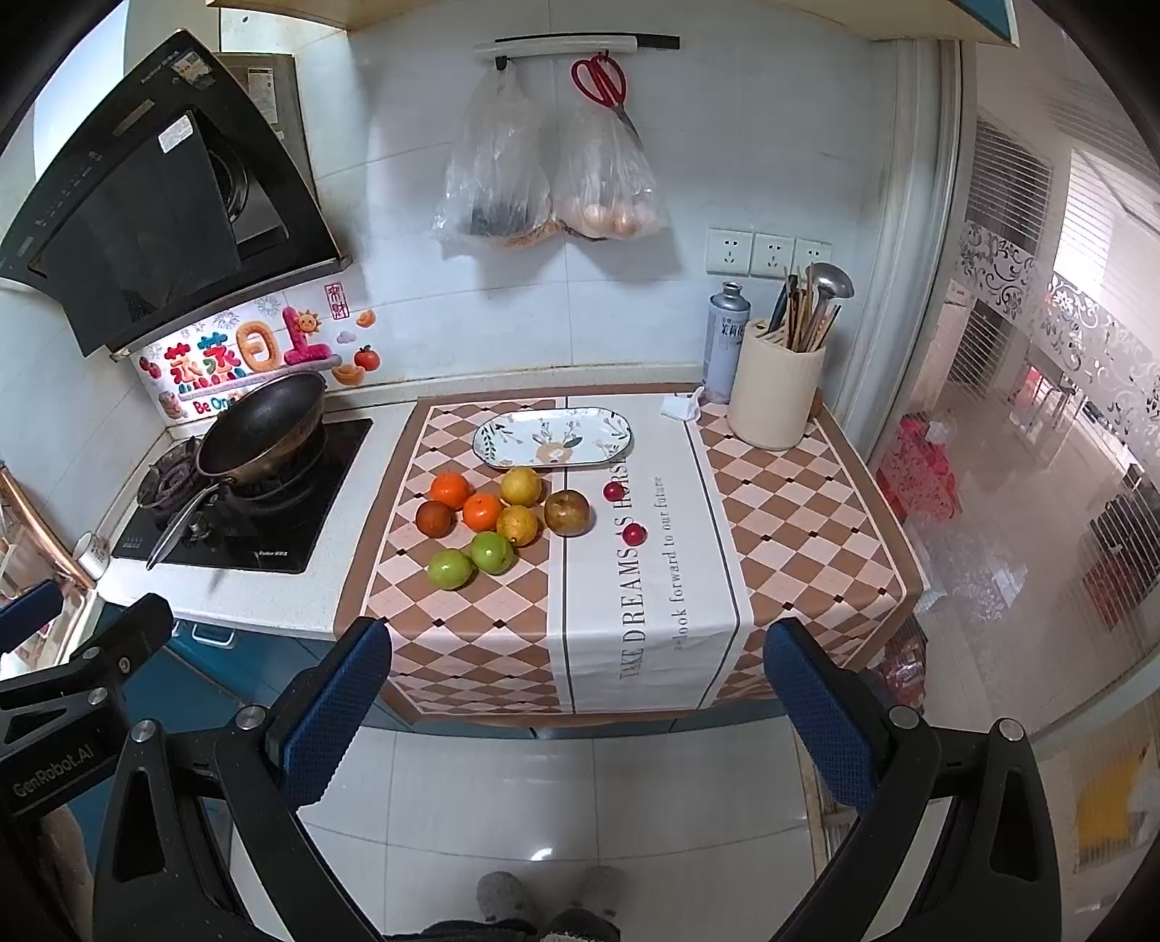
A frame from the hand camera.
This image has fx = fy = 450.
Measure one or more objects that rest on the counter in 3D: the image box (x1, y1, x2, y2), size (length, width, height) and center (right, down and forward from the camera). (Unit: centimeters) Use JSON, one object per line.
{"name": "green fruit", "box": [427, 549, 474, 590], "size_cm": [5.6, 4.4, 4.0], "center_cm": [-17.4, 13.8, 58.1]}
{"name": "green fruit", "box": [470, 531, 515, 575], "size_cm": [5.4, 4.0, 4.5], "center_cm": [-11.6, 11.8, 59.6]}
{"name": "yellow fruit", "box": [496, 505, 539, 547], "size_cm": [5.0, 4.5, 4.9], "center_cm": [-8.6, 8.5, 62.6]}
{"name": "brown round fruit", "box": [544, 490, 591, 537], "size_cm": [5.7, 5.2, 5.4], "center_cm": [-1.8, 6.8, 63.6]}
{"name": "orange fruit", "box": [463, 493, 502, 533], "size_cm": [5.2, 4.7, 4.5], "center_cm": [-14.1, 6.9, 65.0]}
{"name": "brown round fruit", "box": [415, 500, 455, 538], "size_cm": [4.7, 3.8, 4.2], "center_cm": [-21.6, 7.8, 64.8]}
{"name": "yellow fruit", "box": [501, 467, 542, 507], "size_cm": [4.7, 4.0, 5.8], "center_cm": [-8.7, 3.4, 67.4]}

